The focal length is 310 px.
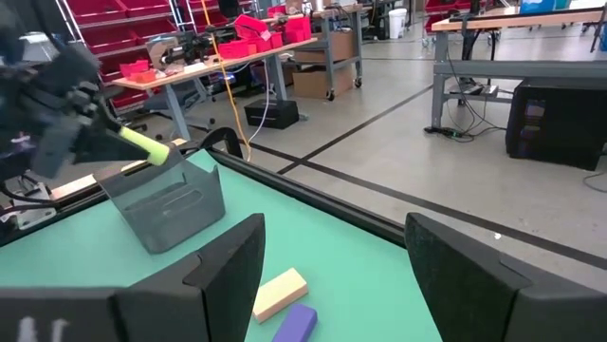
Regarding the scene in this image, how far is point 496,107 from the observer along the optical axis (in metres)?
2.758

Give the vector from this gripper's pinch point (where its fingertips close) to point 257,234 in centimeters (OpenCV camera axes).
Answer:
(-2.4, 0.0, -1.9)

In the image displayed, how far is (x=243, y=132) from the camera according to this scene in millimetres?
3086

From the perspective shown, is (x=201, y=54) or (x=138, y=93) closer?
(x=201, y=54)

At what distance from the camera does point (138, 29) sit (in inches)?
144.05

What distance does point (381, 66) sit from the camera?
14.986 feet

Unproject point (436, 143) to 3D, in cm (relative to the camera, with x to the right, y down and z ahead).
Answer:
(103.1, -22.2, 237.5)

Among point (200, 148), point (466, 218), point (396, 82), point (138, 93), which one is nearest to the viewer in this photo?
point (200, 148)

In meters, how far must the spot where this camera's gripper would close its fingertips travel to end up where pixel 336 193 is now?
1.868

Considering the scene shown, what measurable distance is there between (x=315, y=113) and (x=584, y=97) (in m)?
2.144

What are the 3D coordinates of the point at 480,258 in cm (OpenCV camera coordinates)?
(4.0, 2.0, 7.0)

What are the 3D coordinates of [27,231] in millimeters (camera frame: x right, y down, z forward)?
(-449, 96, 492)

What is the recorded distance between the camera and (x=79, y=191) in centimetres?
57.7

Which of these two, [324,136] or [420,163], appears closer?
[420,163]

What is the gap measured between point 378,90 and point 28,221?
3582mm

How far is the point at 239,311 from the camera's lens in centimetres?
7.7

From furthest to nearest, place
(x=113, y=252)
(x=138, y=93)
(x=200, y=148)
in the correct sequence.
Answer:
(x=138, y=93), (x=200, y=148), (x=113, y=252)

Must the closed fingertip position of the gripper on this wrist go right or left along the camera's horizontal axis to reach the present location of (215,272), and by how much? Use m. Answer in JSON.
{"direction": "left", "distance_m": 0.029}

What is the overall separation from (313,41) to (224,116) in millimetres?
1333

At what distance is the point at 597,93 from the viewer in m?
1.720

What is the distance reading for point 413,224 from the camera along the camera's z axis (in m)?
0.099

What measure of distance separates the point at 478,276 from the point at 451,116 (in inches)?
117.33

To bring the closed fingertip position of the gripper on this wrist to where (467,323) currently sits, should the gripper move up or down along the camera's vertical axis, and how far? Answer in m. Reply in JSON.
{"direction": "down", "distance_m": 0.017}

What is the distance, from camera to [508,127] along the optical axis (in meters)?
2.086

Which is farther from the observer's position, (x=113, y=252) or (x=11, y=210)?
(x=11, y=210)

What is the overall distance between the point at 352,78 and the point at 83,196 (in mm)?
3574

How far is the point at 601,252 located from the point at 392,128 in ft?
5.403
